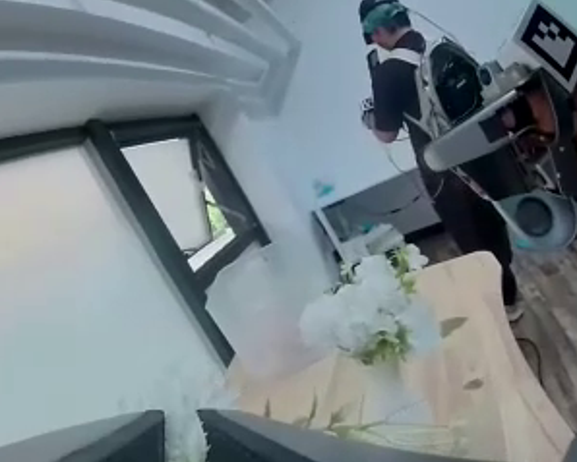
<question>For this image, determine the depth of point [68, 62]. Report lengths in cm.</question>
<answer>I'd estimate 72.2 cm.</answer>
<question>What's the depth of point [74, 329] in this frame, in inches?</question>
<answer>I'd say 28.4 in.</answer>
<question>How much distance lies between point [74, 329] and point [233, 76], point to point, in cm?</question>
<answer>About 197.9 cm, straight-line.</answer>
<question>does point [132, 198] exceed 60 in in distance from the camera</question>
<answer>no</answer>
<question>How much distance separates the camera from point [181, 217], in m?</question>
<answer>Around 1.639 m.</answer>
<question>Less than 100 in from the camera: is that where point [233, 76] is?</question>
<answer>yes</answer>
